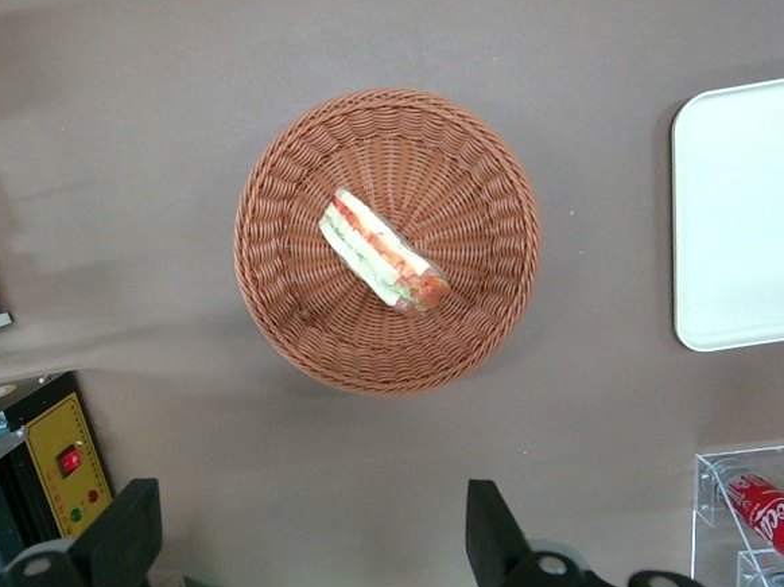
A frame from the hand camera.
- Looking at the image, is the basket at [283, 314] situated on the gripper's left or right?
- Left
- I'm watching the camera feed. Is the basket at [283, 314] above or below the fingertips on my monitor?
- Above
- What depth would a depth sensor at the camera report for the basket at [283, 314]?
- 54.3 cm
